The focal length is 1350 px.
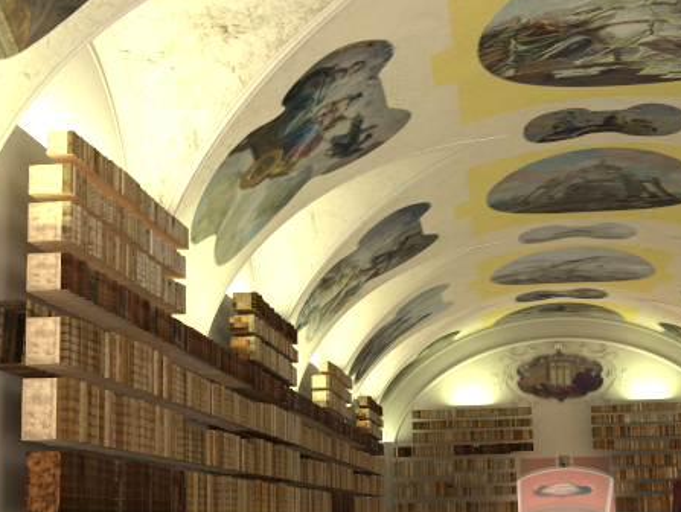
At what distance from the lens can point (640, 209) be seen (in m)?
25.5

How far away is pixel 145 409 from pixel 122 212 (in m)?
1.86

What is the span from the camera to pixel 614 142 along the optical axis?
2117cm

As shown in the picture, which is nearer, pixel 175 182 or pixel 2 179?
pixel 2 179

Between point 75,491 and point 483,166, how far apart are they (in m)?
12.7

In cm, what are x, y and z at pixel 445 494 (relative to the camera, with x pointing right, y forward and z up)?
(295, 3783, -668)

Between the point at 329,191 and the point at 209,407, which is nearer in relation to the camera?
the point at 209,407

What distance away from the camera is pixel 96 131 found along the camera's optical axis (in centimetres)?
1341

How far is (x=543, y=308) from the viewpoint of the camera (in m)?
37.8

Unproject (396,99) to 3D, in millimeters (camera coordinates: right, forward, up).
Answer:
(706, 16904, 1954)

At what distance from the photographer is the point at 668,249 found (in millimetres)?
28499

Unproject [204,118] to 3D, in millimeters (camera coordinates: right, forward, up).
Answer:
(-1418, 14145, 1443)

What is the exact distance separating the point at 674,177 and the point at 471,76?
23.5 feet

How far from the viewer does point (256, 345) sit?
18.1 m

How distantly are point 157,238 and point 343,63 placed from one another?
126 inches

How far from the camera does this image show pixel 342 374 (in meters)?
27.6

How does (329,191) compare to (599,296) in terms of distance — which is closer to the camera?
(329,191)

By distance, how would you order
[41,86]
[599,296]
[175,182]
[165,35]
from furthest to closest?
[599,296]
[175,182]
[165,35]
[41,86]

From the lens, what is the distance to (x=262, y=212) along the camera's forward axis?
1734 centimetres

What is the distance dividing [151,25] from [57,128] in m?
1.73

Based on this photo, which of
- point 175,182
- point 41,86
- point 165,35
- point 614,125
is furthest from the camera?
point 614,125

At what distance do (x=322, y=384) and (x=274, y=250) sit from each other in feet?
15.7

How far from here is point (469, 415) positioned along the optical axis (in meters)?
38.2
